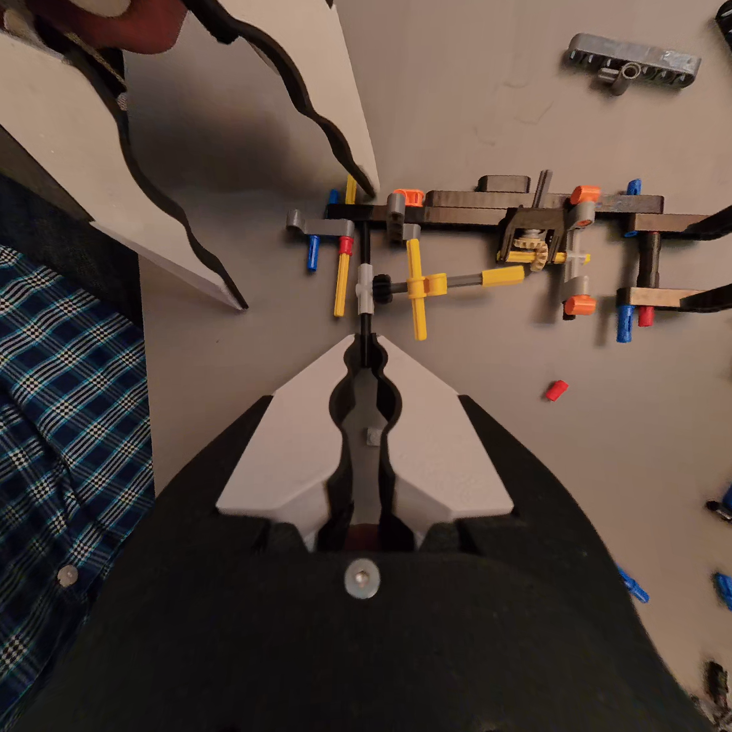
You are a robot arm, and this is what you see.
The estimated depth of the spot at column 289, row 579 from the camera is 4.9 centimeters.
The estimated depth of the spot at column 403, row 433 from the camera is 8.2 centimeters.
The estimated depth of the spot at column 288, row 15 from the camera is 9.1 centimeters.
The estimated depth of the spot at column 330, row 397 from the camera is 9.3 centimeters.
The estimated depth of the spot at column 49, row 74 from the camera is 7.7 centimeters.
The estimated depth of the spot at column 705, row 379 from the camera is 14.1 centimeters.
